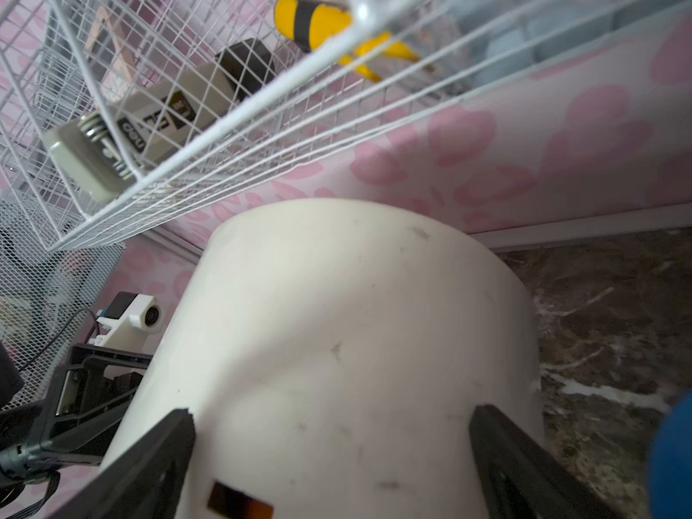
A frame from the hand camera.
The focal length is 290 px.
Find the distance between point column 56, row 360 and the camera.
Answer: 429 mm
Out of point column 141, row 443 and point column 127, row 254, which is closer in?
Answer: Point column 141, row 443
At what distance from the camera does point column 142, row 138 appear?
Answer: 118 mm
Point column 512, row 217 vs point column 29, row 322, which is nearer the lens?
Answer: Point column 512, row 217
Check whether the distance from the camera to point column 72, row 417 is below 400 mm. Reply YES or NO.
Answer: YES
